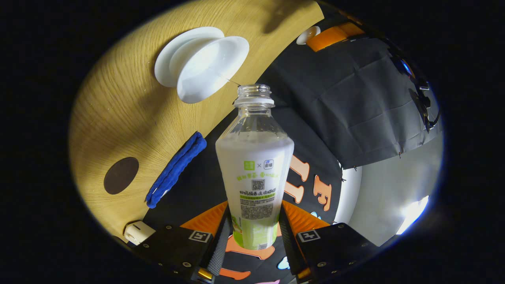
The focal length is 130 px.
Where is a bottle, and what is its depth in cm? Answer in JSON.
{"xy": [255, 146], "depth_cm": 7.5}
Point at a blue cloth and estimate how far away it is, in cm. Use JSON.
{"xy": [195, 145], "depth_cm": 40.5}
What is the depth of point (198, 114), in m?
0.293
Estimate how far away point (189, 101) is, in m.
0.091
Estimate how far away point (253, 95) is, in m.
0.086
